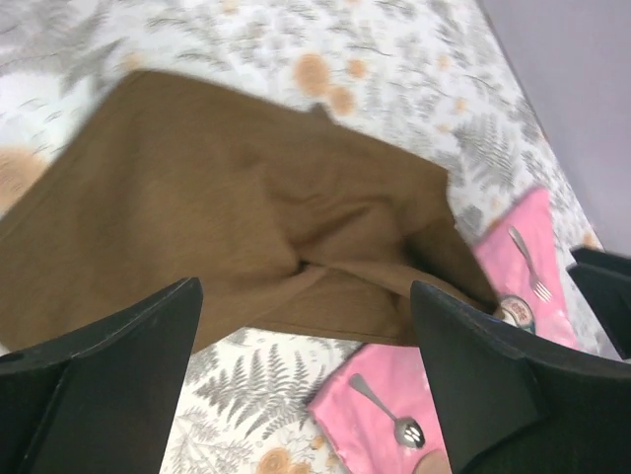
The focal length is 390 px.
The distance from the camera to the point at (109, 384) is 8.2 centimetres.
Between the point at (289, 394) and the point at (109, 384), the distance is 36.1 centimetres.
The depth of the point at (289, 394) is 41.6 centimetres.
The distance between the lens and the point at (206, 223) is 33.0 centimetres.
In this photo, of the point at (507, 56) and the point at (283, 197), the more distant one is the point at (507, 56).
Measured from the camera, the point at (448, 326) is 10.9 centimetres away.
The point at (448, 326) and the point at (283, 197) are 28.2 centimetres apart.
